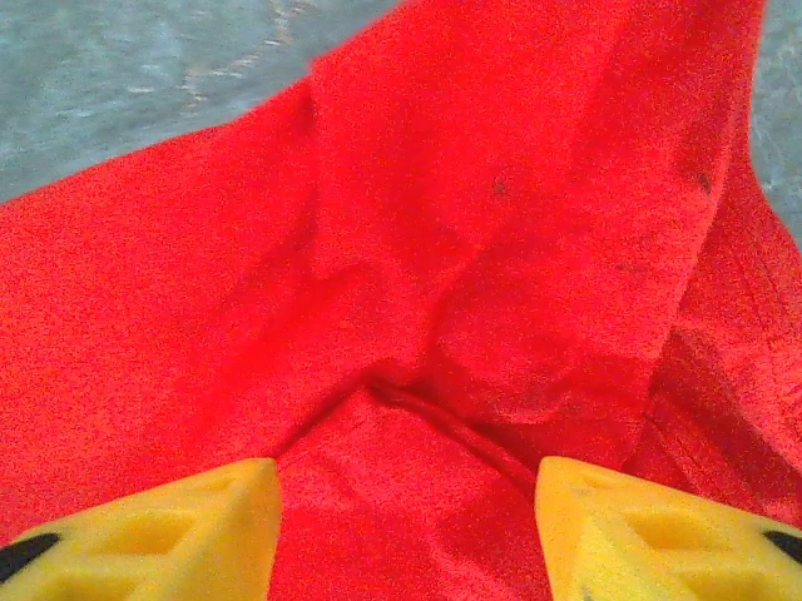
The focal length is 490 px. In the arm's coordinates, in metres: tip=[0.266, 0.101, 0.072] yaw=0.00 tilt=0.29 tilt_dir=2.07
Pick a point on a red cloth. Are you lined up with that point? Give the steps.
Red cloth: pixel (377, 331)
Spot straight below the gripper: (429, 393)
Offset right in the image ≈ -0.014 m
Offset up in the image ≈ 0.019 m
Image right, in the arm's axes = (cos(yaw), sin(yaw)) = (cos(0.00), sin(0.00)) = (1.000, 0.000)
Image up, in the arm's axes = (-sin(yaw), cos(yaw)) = (0.000, 1.000)
Move = offset right × image right + offset up × image up = -0.014 × (1.000, 0.000) + 0.019 × (0.000, 1.000) = (-0.014, 0.019) m
New position = tip + move = (0.266, 0.101) + (-0.014, 0.019) = (0.252, 0.120) m
Length of the move = √((-0.014)² + 0.019²) = 0.024 m
Lined up (within 0.02 m)? 0.024 ≥ 0.02, so no
